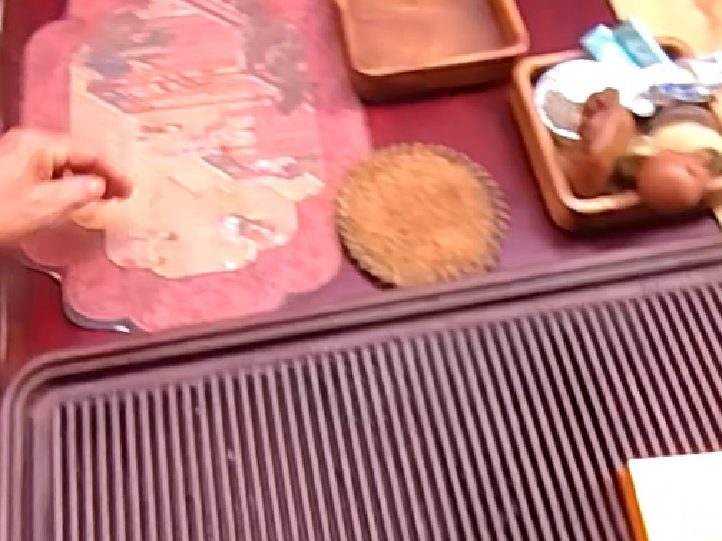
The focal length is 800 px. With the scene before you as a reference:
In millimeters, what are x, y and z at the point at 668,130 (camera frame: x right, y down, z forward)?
(211, -96, 552)

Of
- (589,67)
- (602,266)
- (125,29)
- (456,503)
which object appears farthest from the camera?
(125,29)

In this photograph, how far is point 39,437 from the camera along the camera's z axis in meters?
0.512

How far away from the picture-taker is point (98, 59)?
69.3 cm

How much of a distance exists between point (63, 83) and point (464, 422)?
450mm

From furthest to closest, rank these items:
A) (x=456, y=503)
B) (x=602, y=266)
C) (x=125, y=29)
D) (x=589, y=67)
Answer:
(x=125, y=29), (x=589, y=67), (x=602, y=266), (x=456, y=503)

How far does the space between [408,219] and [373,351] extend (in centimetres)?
12.7

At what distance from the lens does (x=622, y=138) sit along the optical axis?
22.08 inches

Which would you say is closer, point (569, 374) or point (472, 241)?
point (569, 374)

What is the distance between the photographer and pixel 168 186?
635mm

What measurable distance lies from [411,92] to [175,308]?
266 mm

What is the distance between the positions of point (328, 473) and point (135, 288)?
0.205 meters

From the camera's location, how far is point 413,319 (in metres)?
0.547

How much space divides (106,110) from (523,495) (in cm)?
45.3

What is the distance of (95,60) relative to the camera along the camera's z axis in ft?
2.274

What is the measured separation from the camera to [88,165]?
53.6cm

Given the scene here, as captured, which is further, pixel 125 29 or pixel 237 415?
pixel 125 29

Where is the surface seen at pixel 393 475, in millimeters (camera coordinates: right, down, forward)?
(20, 127, 506)

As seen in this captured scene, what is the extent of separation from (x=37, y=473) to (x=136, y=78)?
1.137 feet

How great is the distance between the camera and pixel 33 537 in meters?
0.488

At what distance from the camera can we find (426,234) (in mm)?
606

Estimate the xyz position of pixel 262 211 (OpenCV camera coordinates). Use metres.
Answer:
(-0.077, -0.047, 0.625)

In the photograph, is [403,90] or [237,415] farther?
[403,90]
